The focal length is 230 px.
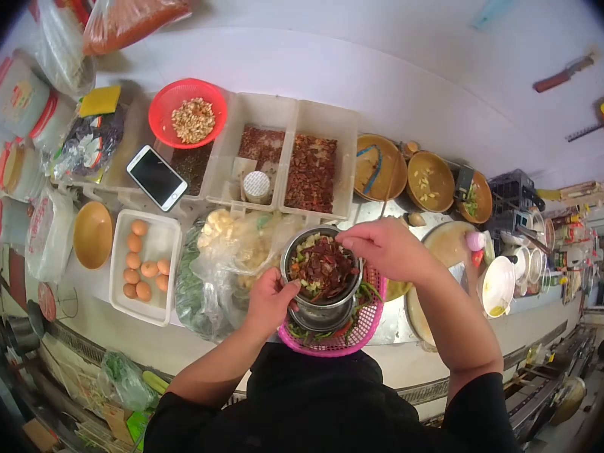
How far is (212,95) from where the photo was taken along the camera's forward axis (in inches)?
17.87

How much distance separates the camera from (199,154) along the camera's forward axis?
525 millimetres

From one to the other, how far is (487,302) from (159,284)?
110.4 cm

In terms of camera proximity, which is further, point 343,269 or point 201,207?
point 201,207

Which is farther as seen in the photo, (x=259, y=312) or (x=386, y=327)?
(x=386, y=327)

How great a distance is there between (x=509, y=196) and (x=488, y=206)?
10.0 cm

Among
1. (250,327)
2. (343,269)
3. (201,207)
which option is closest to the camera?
(250,327)

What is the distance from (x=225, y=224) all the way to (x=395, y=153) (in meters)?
0.49

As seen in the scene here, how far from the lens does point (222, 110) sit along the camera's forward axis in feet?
1.50

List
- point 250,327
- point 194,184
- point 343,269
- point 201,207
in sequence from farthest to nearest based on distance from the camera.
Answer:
point 201,207 > point 194,184 > point 343,269 > point 250,327

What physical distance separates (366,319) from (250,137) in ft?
1.91

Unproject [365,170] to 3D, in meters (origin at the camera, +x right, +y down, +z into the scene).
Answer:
(0.181, -0.162, 0.640)

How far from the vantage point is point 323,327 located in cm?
48.9

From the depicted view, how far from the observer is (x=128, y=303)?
18.22 inches

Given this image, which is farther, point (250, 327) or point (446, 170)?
point (446, 170)

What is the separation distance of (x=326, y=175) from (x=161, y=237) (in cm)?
49.3

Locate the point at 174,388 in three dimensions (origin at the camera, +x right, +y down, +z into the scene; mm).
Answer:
(-227, 284, 287)

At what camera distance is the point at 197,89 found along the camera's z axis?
43.4 cm

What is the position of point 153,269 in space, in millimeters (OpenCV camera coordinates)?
(-385, 111, 505)

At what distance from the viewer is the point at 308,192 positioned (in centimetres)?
58.6

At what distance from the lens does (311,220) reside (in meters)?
0.47

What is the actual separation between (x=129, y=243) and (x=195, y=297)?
0.930 ft

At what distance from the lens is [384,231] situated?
28.3 centimetres
